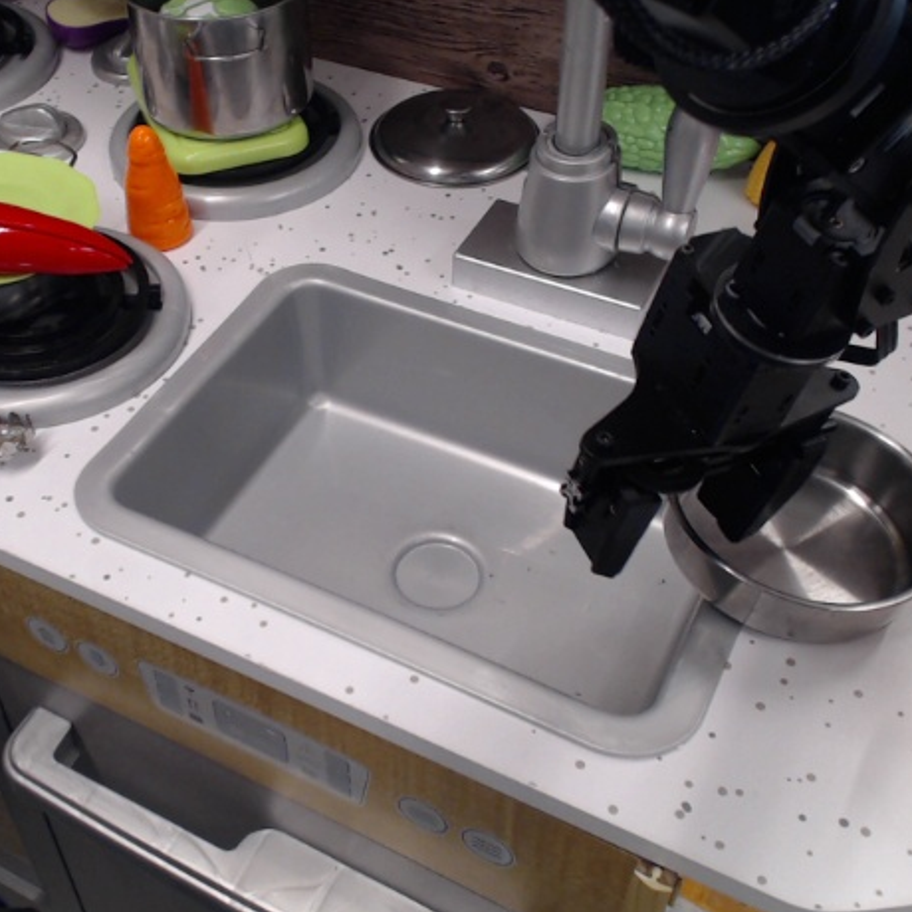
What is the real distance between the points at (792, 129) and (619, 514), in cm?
14.5
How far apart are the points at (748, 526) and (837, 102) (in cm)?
19.9
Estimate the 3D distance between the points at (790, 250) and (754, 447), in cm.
7.3
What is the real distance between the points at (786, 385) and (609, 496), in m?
0.061
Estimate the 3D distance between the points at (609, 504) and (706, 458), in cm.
3.8
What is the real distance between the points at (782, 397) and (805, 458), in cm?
4.3
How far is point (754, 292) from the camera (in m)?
0.334
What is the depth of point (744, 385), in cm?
34.4
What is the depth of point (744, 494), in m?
0.419
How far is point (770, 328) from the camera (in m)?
0.333
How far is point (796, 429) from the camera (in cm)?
39.3
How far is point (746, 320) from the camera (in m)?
0.335
